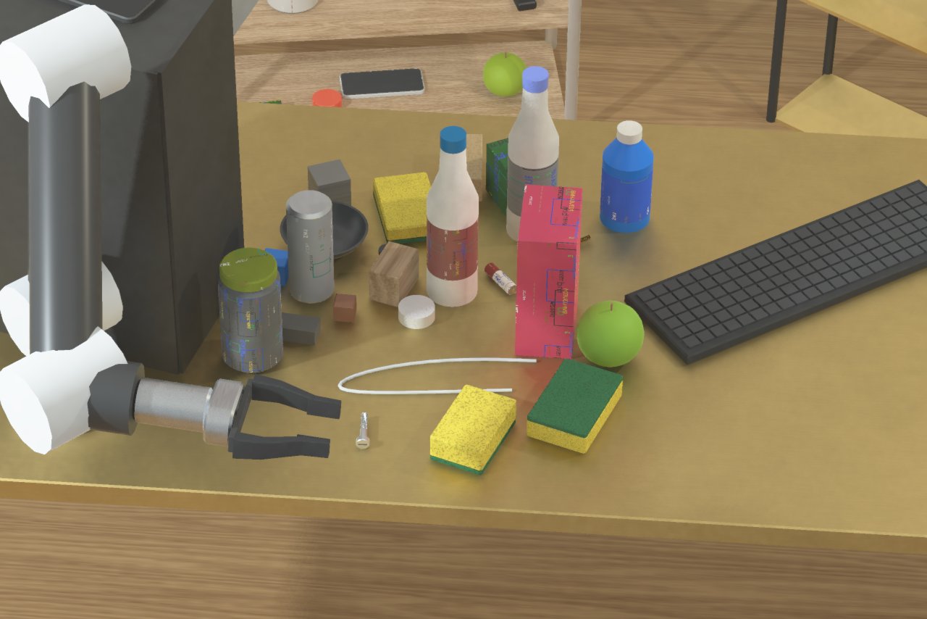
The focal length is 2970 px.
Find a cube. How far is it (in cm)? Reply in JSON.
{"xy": [330, 180], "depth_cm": 359.6}
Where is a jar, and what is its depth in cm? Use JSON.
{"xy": [250, 310], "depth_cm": 332.3}
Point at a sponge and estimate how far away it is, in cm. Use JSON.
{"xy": [403, 206], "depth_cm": 358.5}
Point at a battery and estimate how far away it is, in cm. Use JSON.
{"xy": [500, 278], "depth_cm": 350.3}
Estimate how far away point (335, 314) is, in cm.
345.4
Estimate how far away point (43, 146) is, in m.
2.947
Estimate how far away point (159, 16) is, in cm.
319.5
